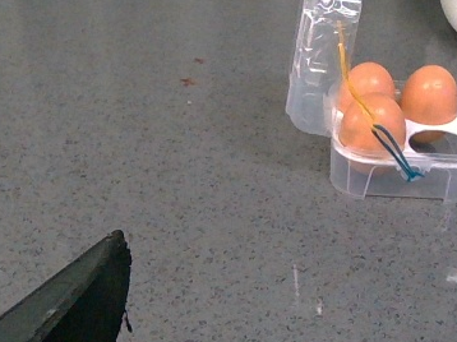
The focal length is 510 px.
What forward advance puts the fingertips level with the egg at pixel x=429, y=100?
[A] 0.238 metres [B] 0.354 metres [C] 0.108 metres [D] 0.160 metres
[A] 0.238 metres
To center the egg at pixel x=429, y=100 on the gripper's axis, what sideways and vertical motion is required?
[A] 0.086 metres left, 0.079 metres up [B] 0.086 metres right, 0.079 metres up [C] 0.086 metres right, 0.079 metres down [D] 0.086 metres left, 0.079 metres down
[C] 0.086 metres right, 0.079 metres down
